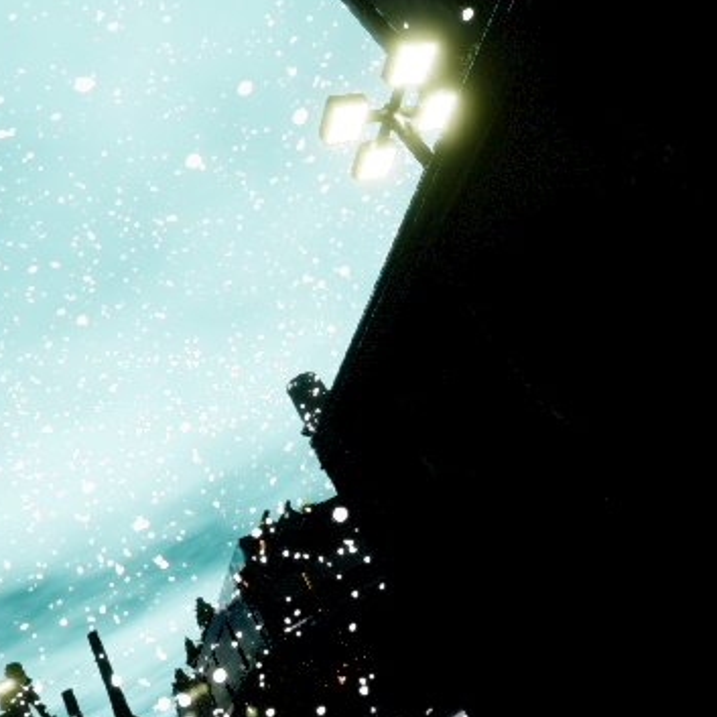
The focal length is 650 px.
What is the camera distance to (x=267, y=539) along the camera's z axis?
64.4ft

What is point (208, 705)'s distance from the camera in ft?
197

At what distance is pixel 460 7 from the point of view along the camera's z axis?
32.9 ft

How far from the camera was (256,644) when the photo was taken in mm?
33021

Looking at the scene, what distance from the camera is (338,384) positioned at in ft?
17.7

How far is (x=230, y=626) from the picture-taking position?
3699 centimetres

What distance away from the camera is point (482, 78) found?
3236 millimetres
